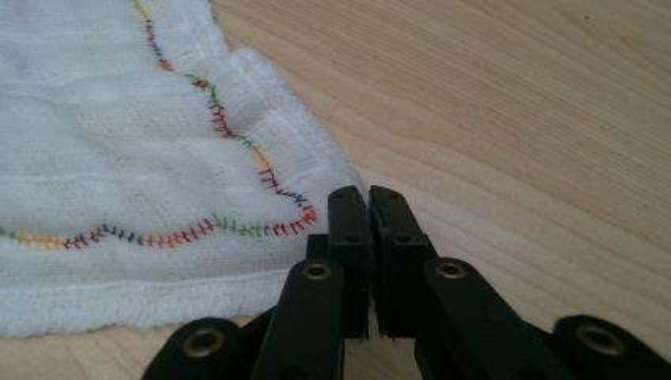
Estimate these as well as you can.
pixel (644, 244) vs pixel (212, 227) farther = Pixel (644, 244).
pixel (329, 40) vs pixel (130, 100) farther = Pixel (329, 40).
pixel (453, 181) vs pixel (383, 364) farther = Pixel (453, 181).
